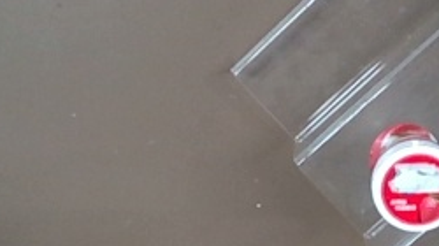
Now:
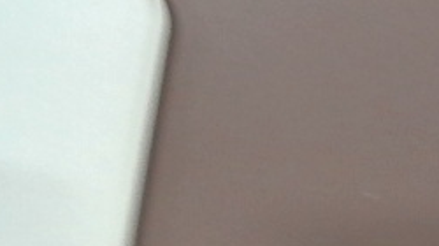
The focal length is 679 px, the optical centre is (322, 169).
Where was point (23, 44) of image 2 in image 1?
out of view
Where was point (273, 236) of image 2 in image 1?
[14, 168]
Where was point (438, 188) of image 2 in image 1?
[120, 95]
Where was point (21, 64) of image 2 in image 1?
out of view
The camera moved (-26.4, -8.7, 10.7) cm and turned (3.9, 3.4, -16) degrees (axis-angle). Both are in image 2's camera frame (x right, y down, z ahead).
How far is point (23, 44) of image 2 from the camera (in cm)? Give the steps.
Same point in image 1: out of view, so can't triangulate
Depth by eye ~ 44.6 cm
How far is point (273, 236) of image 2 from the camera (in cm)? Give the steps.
Same point in image 1: (14, 168)
Lens distortion: small
Corrected for the turn = (14, 168) rotated by (-3.9, -3.4, 16) degrees = (-29, 121)
Disparity in x = -29 - 273 = -302 px
Pixels from centre = -29 - 322 = -351 px
Depth = (focal length * move right - pixels from centre * move ahead) / disparity = (679 * (-26.4) - (-351) * 10.7) / (-302) = (-17925.6 - (-3755.7)) / (-302) = -14169.9 / (-302) = 46.9 cm
